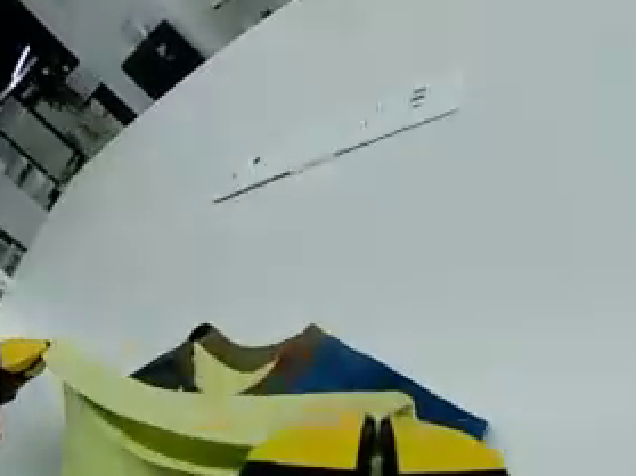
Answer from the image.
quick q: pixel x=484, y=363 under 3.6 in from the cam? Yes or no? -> no
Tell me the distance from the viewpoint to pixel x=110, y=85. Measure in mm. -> 3103 mm
